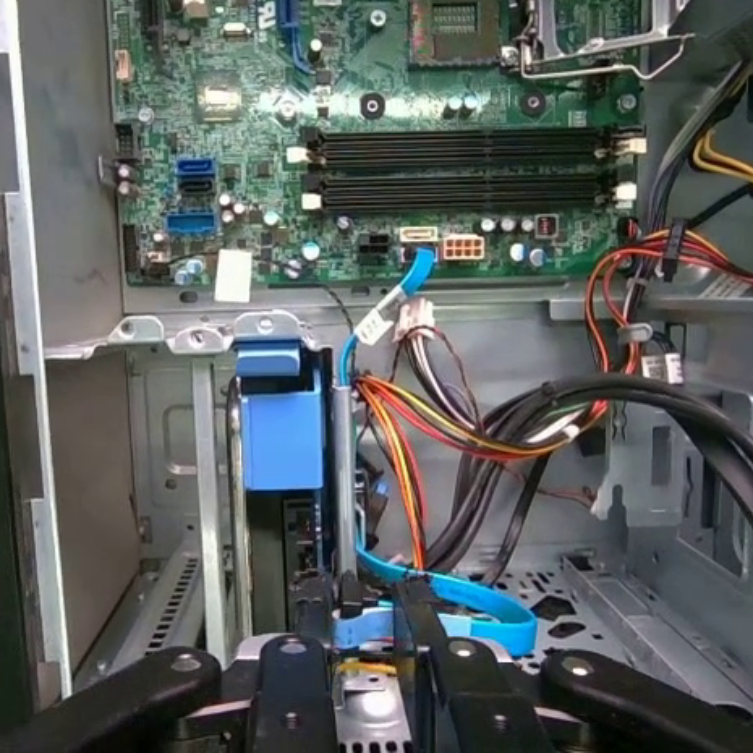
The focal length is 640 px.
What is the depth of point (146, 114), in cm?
29.8
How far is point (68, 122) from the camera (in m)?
0.25
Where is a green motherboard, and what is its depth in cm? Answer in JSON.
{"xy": [323, 125], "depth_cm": 30.0}
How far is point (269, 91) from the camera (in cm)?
29.8
